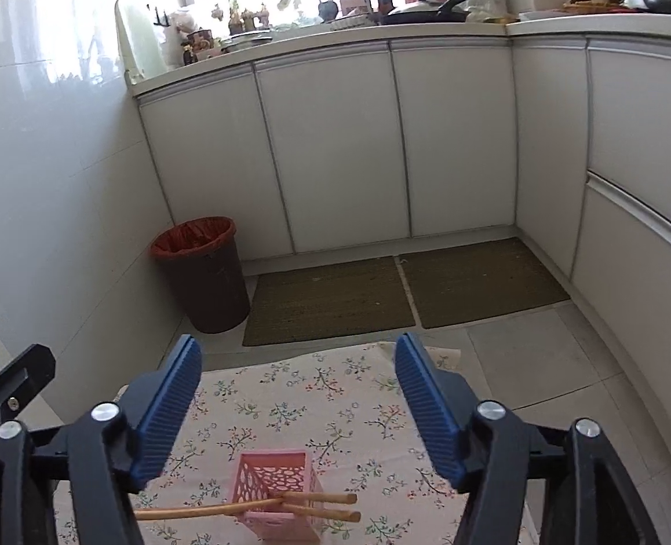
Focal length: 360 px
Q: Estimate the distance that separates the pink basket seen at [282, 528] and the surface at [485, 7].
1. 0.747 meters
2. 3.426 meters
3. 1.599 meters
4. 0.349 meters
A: 3
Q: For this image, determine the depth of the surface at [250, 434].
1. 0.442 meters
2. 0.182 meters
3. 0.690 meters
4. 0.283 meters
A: 1
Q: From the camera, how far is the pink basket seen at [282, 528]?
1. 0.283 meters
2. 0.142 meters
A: 1
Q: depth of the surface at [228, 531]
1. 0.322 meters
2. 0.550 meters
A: 1
